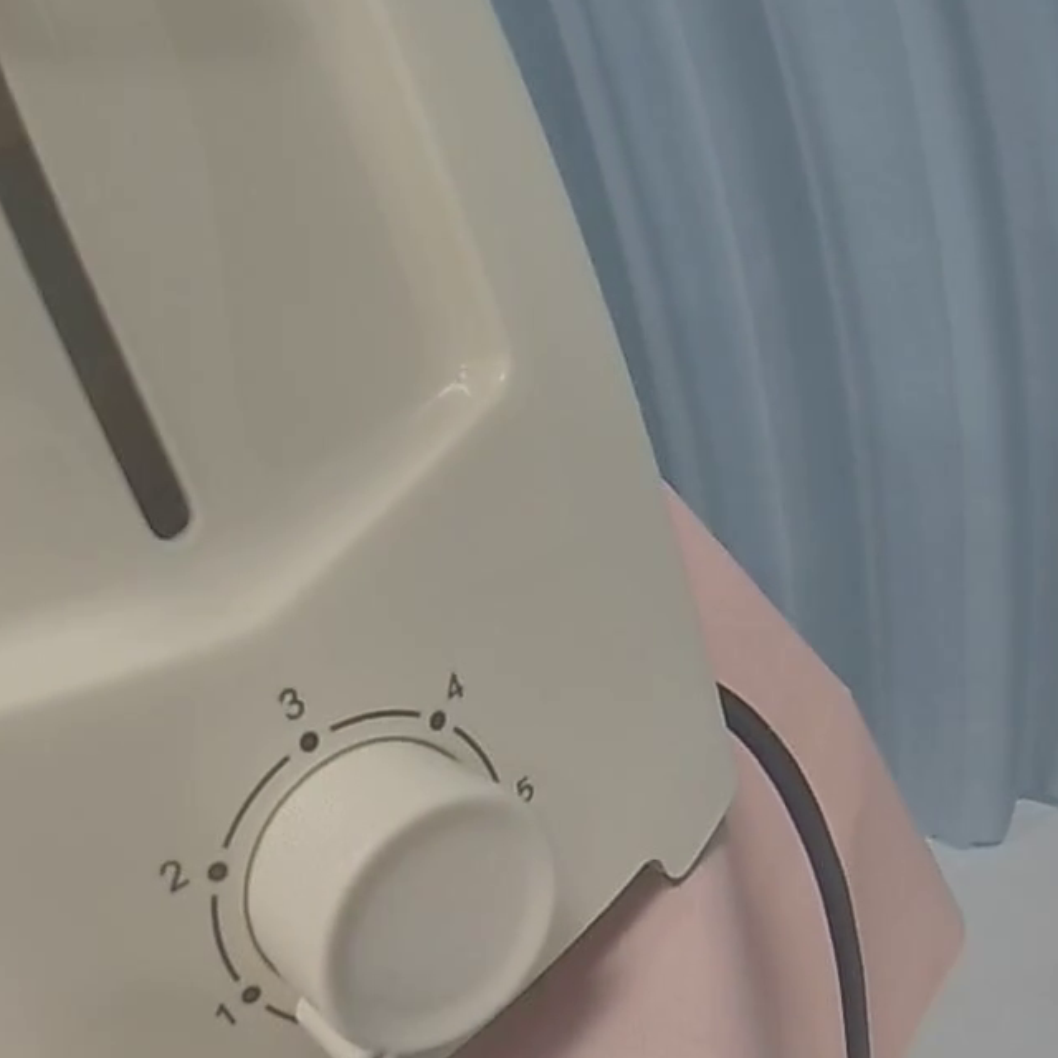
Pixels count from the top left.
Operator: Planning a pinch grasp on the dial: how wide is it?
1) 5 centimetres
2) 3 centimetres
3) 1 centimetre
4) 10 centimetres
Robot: 2
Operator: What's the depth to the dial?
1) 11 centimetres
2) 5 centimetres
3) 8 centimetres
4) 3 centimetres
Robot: 3
